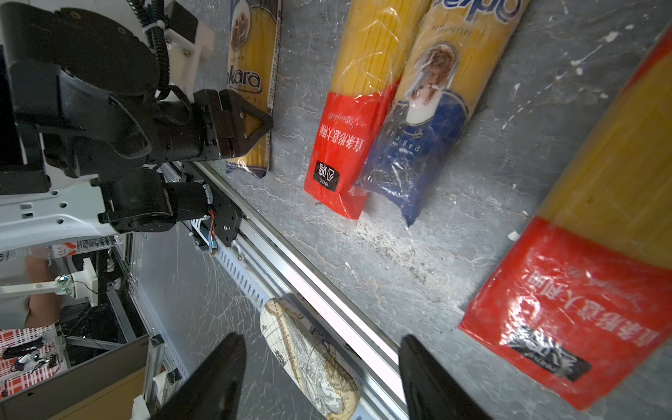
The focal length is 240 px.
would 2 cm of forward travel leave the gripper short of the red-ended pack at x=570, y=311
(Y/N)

Y

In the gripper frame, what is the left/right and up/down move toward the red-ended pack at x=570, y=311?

It's 15.8 cm right and 3.2 cm down in the gripper's frame.

